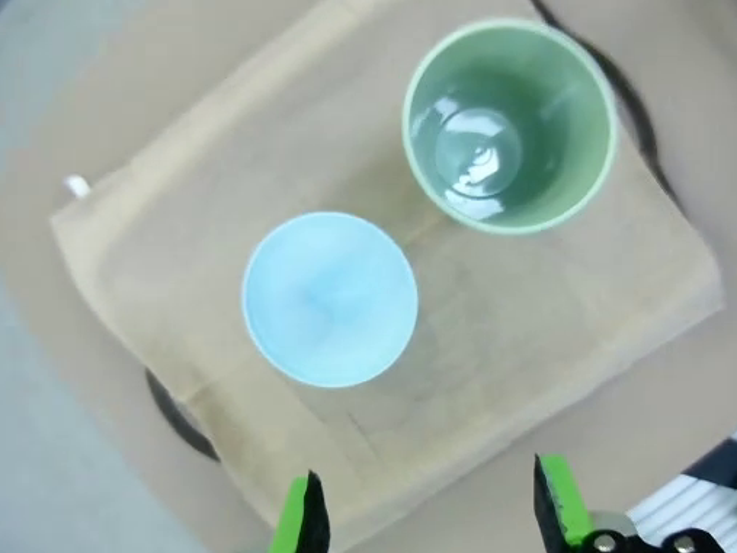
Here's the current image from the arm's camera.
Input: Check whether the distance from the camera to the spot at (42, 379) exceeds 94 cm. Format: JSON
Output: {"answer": false}
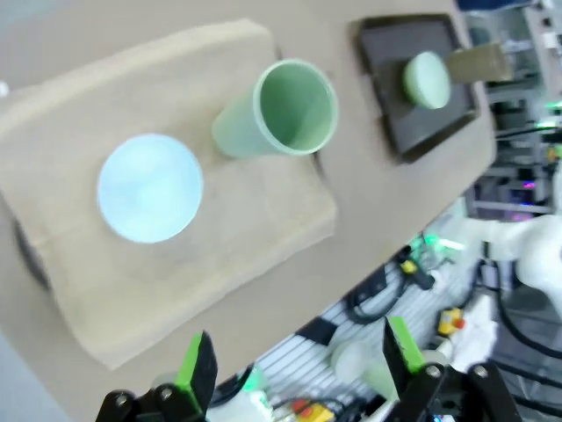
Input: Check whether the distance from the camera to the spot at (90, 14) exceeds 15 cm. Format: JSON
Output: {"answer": true}
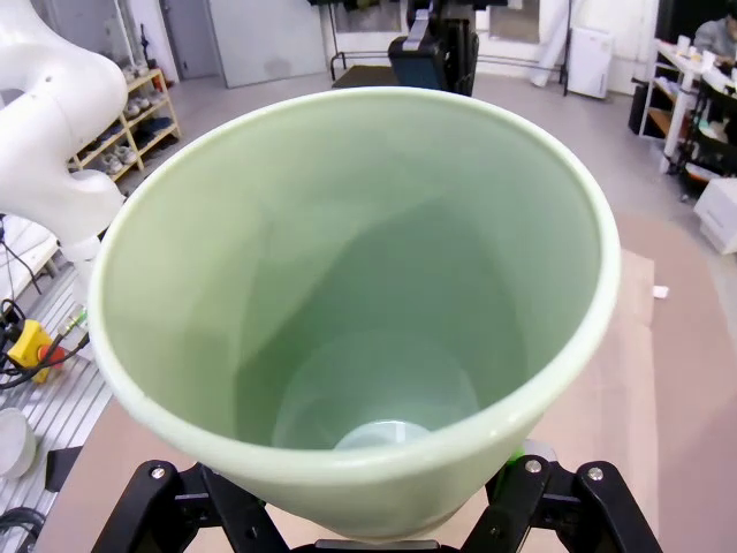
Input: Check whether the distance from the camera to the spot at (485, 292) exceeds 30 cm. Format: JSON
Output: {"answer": false}
